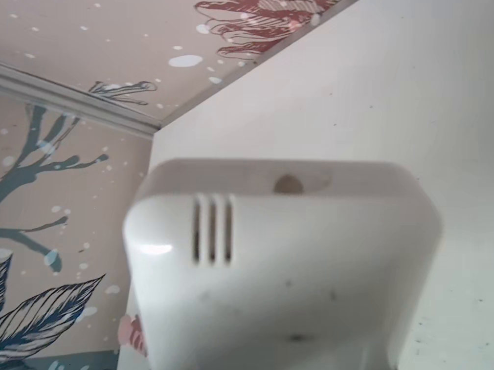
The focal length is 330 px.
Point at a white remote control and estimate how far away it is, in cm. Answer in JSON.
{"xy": [282, 273], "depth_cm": 5.5}
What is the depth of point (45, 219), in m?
0.637
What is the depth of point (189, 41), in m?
0.493
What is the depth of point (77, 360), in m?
0.646
